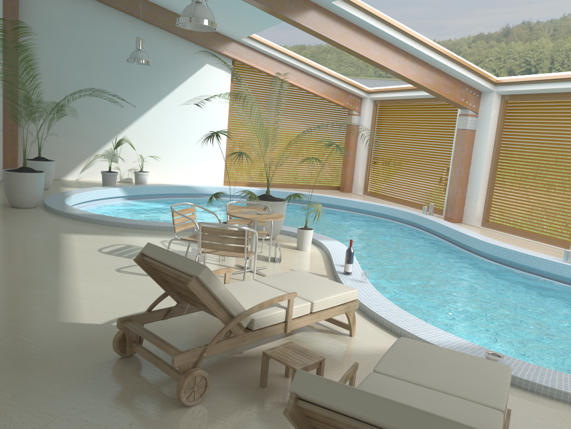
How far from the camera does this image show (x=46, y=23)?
1214cm

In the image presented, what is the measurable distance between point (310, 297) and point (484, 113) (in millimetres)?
8945

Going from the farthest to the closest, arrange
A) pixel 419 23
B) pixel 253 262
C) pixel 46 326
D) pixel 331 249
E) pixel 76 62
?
pixel 419 23
pixel 76 62
pixel 331 249
pixel 253 262
pixel 46 326

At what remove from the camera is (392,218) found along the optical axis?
13.0 metres

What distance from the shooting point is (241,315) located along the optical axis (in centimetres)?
330

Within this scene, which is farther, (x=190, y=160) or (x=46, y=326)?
(x=190, y=160)

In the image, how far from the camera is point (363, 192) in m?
16.0

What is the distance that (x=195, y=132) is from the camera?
14.1 metres

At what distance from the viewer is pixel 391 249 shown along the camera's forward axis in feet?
30.6

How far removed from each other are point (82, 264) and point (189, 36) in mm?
9216

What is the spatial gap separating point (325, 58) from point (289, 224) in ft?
40.0

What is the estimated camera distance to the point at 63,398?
301 cm

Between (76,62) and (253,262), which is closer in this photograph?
(253,262)

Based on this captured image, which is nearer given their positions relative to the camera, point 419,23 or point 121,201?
point 121,201

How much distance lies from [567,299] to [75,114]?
11676mm

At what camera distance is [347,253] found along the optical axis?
19.8 feet

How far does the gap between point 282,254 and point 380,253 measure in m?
2.52

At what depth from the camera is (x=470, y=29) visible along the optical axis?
18.6 metres

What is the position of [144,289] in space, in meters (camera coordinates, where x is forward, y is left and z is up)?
(5.11, 1.46, -0.77)

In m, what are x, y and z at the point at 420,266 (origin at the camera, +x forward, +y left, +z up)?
(8.23, -2.25, -0.87)

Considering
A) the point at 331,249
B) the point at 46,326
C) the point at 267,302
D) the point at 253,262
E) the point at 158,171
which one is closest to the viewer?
the point at 267,302

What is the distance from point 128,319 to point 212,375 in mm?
713

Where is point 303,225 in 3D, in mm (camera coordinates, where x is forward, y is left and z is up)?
(10967, -390, -254)
